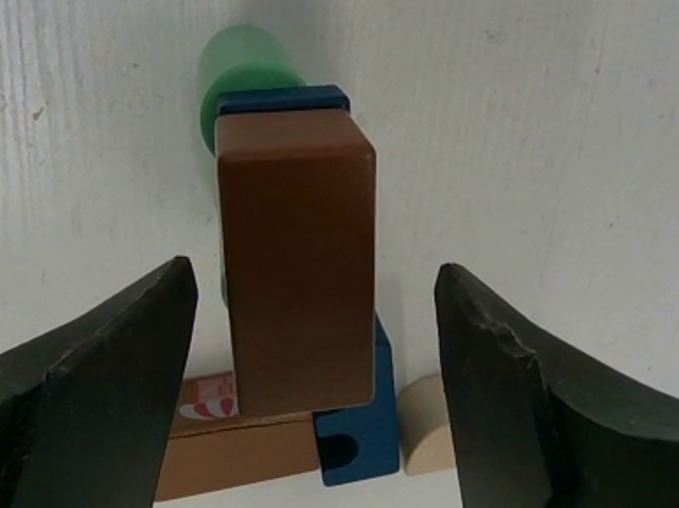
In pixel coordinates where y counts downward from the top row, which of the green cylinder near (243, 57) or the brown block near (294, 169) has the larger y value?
The brown block
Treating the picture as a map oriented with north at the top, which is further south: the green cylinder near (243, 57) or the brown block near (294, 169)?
The brown block
